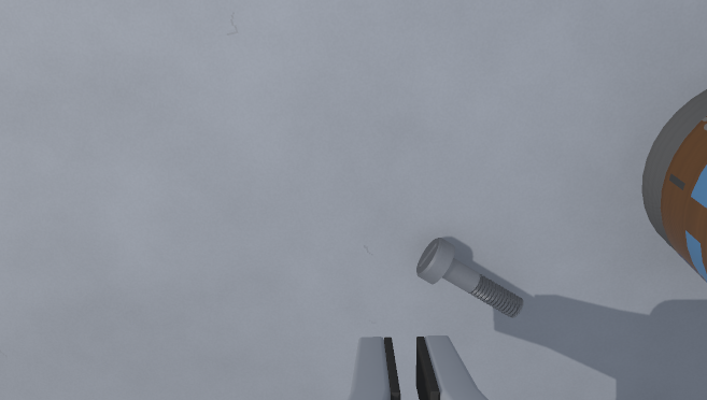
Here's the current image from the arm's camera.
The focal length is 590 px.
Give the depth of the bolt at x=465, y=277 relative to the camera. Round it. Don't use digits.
nineteen centimetres
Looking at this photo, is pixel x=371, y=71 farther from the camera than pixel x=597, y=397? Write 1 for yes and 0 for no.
0
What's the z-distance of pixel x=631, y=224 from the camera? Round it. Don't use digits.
twenty centimetres
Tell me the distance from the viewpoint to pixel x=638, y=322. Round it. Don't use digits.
twenty-one centimetres
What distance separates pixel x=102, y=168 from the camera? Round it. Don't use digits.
twenty centimetres
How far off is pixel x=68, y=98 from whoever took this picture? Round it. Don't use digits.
nineteen centimetres
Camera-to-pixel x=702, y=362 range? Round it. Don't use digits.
twenty-one centimetres
